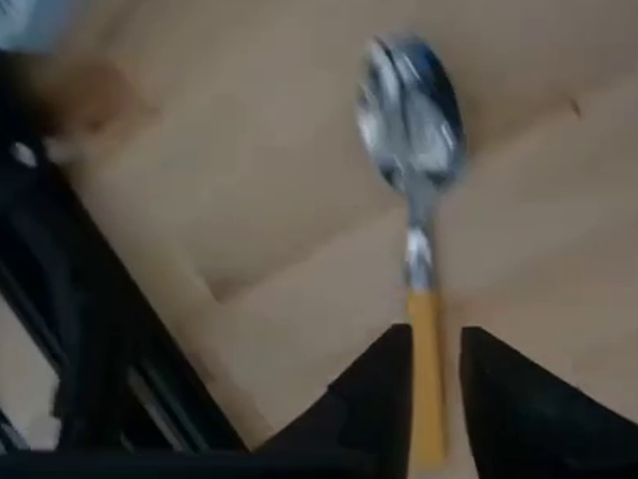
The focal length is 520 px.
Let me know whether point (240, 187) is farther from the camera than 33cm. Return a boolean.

false

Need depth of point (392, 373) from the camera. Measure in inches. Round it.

Its depth is about 3in.

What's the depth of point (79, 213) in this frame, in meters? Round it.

That's 0.29m.

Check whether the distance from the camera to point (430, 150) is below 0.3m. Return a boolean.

true

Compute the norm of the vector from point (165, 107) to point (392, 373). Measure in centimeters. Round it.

The distance is about 21cm.

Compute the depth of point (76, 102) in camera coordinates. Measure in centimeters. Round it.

Around 27cm.

